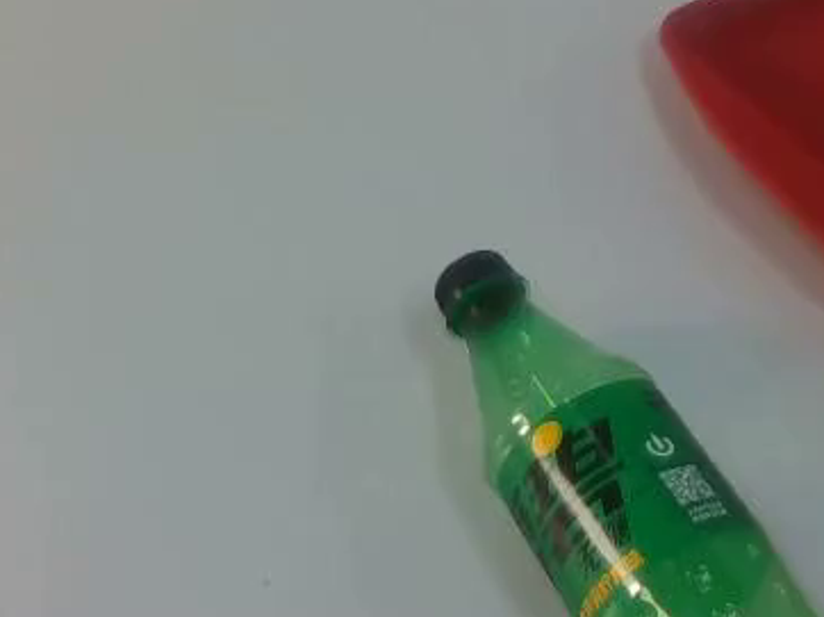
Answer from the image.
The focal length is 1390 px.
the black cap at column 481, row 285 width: 0.028 meters
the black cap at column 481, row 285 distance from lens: 0.480 meters
